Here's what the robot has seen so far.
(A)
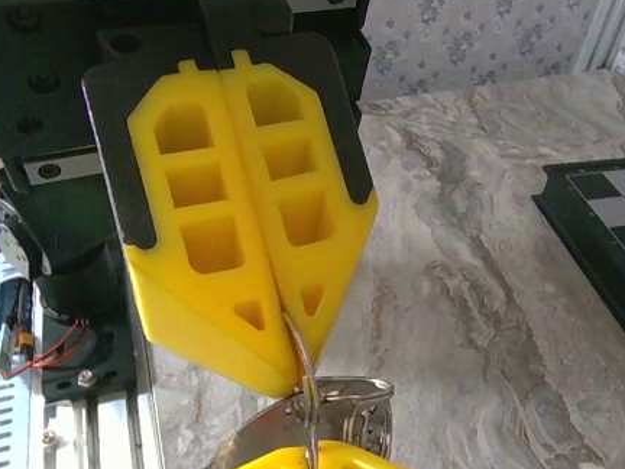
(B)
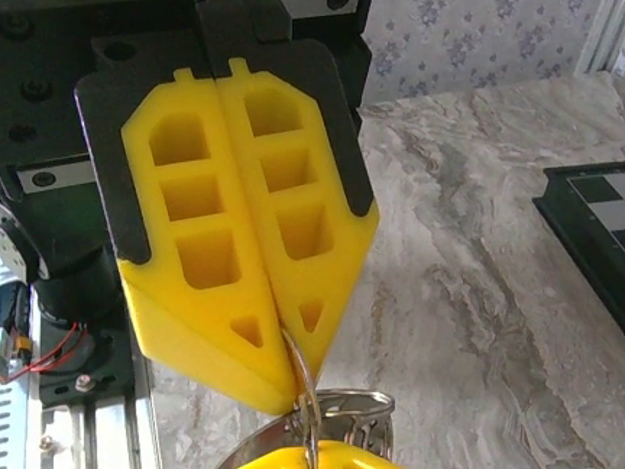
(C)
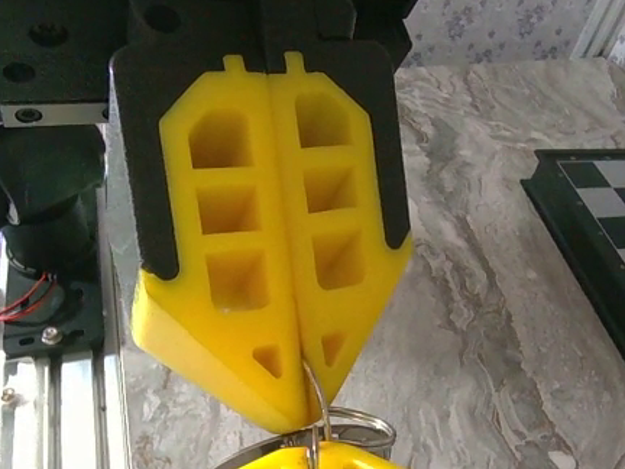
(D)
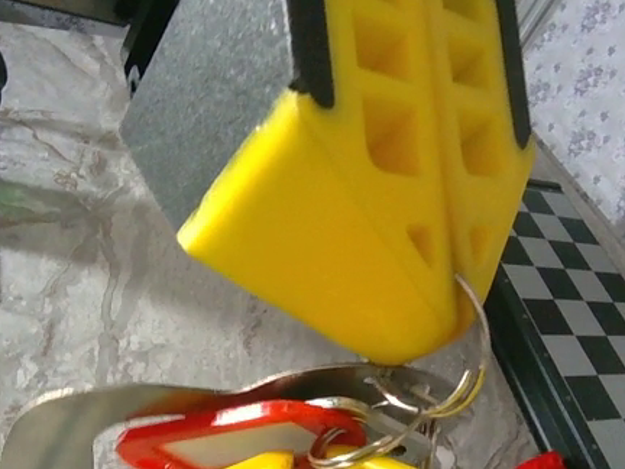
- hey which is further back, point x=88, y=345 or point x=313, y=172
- Point x=88, y=345
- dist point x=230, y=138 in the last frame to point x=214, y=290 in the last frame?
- 0.377 meters
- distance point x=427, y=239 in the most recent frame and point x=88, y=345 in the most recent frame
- 0.348 meters
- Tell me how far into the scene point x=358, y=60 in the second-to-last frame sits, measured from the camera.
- 0.106 meters
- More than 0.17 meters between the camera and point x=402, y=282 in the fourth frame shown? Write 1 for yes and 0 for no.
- 0
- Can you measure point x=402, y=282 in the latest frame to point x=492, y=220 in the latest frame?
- 0.021 meters
